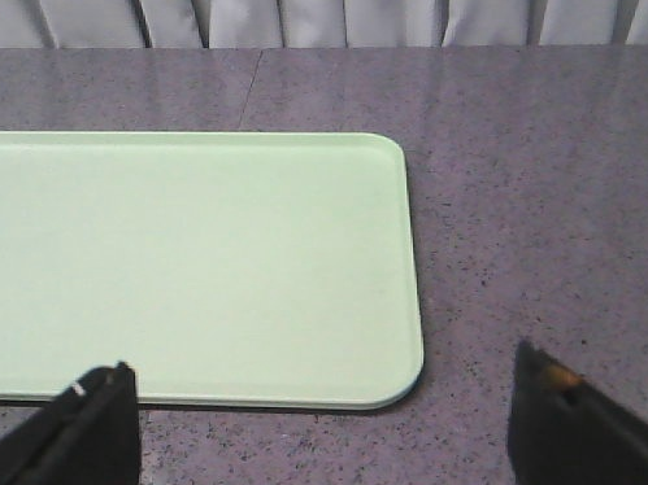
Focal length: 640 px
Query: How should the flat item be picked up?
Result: Grip its rim and keep it level.
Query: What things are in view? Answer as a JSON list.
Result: ["light green tray", "dark speckled surface", "pale pleated material", "dark gripper fingers"]
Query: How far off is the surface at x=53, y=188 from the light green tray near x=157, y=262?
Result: roughly 12.9 cm
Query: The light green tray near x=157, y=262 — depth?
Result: About 41.6 cm.
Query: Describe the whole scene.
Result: A pale green tray with a rounded corner lies empty on a dark, purplish speckled surface. Pale pleated material runs along the back, and two blurry dark gripper fingers show at the bottom.
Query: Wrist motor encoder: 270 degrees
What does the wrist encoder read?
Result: The wrist encoder reads 270 degrees.
